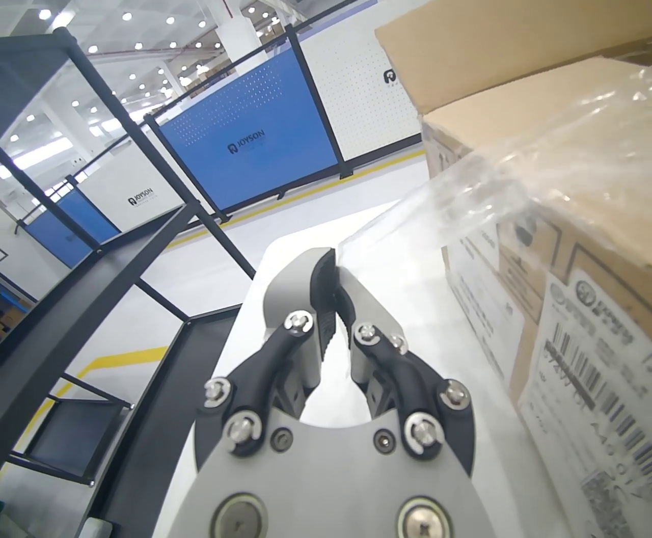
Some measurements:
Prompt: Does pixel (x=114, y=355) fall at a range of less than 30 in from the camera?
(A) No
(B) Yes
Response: (A)

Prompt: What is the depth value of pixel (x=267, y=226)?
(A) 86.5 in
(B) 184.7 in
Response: (A)

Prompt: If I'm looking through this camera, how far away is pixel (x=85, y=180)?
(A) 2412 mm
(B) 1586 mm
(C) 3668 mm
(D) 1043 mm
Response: (A)

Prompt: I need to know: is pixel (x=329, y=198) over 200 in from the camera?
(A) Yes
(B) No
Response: (B)

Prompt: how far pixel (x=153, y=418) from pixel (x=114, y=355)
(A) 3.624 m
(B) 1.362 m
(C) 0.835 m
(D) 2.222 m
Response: (B)

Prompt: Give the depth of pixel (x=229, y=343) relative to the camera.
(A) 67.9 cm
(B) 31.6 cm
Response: (B)

